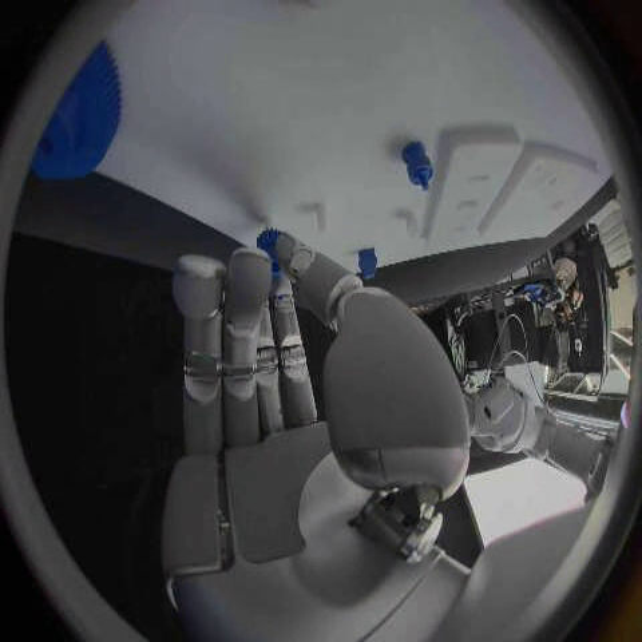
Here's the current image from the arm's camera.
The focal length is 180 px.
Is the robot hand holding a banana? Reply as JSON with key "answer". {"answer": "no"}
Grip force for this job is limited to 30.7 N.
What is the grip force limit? 30.7 N
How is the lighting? Dim, with a bright patch at lower right
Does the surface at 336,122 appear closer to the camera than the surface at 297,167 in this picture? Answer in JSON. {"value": true}
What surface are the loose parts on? A pale, flat tabletop
